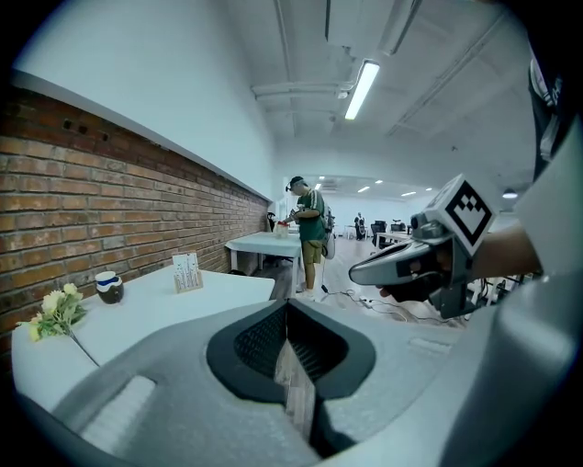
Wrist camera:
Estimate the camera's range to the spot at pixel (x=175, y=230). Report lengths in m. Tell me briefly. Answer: The spot at pixel (x=175, y=230) appears at a camera distance of 0.75 metres.
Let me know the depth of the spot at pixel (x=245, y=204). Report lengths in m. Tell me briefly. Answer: The spot at pixel (x=245, y=204) has a depth from the camera of 1.91 metres.
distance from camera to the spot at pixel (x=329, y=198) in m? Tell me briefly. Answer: The spot at pixel (x=329, y=198) sits 4.44 metres from the camera.
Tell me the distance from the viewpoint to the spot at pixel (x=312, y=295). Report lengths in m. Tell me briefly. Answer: The distance from the camera to the spot at pixel (x=312, y=295) is 1.80 metres.
